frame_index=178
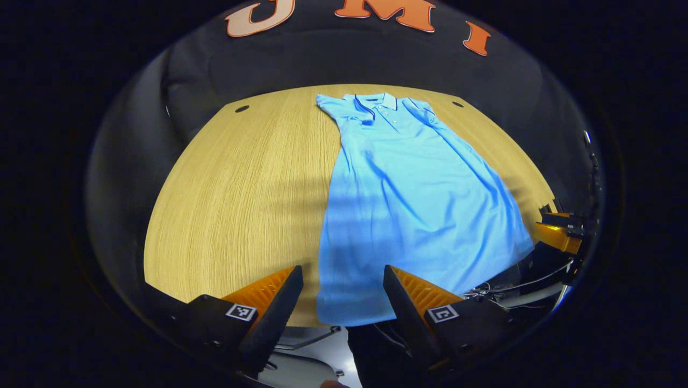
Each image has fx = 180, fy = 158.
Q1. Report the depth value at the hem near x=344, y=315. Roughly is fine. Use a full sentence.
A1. From where the picture was taken, the hem near x=344, y=315 is about 6 in away.

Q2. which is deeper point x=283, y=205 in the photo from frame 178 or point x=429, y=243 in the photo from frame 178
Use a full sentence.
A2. Comparing how far point x=283, y=205 in the photo from frame 178 and point x=429, y=243 in the photo from frame 178 are from the camera, the farther is point x=283, y=205 in the photo from frame 178.

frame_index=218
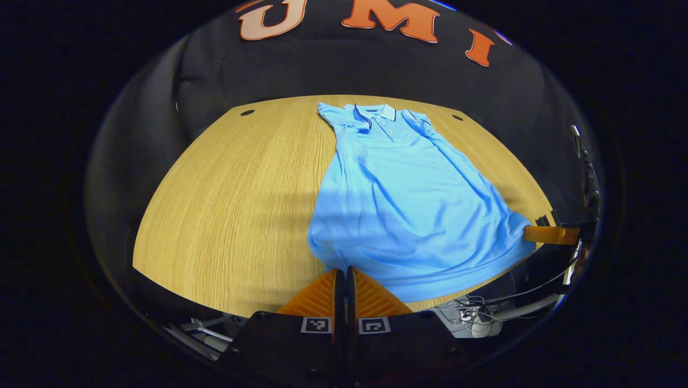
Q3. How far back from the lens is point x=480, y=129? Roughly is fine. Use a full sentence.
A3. Looking through the camera, point x=480, y=129 is about 20 in away.

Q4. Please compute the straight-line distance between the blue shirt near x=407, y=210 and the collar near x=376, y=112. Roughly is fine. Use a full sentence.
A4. The actual distance between the blue shirt near x=407, y=210 and the collar near x=376, y=112 is close to 16 in.

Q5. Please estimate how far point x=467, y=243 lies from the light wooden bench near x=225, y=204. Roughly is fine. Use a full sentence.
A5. Measured point to point, point x=467, y=243 and the light wooden bench near x=225, y=204 are 14 in apart.

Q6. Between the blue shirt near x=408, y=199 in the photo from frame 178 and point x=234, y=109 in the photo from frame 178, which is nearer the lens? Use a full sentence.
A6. Of point x=234, y=109 in the photo from frame 178 and the blue shirt near x=408, y=199 in the photo from frame 178, the one in front from the camera's view is the blue shirt near x=408, y=199 in the photo from frame 178.

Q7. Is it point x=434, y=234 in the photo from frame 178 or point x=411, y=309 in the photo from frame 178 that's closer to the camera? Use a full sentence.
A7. Depth-wise, of point x=434, y=234 in the photo from frame 178 and point x=411, y=309 in the photo from frame 178, the nearer is point x=411, y=309 in the photo from frame 178.

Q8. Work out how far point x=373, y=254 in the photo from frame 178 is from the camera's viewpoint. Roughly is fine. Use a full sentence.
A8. The estimated depth of point x=373, y=254 in the photo from frame 178 from the camera is 8 in.

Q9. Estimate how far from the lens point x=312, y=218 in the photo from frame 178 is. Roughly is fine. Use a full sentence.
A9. The distance between the lens and point x=312, y=218 in the photo from frame 178 is 9 in.

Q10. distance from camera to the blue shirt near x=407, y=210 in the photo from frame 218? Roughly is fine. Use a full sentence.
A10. The distance between the lens and the blue shirt near x=407, y=210 in the photo from frame 218 is 9 in.

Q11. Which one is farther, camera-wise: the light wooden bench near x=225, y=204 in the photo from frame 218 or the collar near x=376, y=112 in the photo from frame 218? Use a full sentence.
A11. Given the light wooden bench near x=225, y=204 in the photo from frame 218 and the collar near x=376, y=112 in the photo from frame 218, the farther one from the lens is the collar.

